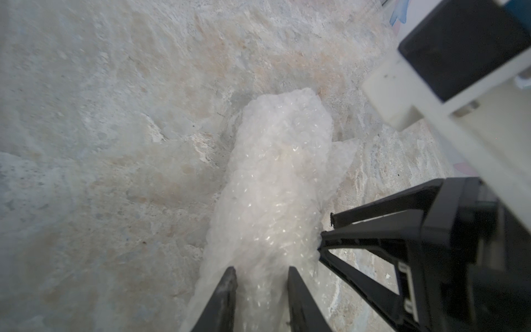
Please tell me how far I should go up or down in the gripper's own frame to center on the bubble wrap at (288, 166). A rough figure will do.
33 mm up

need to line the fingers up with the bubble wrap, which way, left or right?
right

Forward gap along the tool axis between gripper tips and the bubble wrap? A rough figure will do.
50 mm

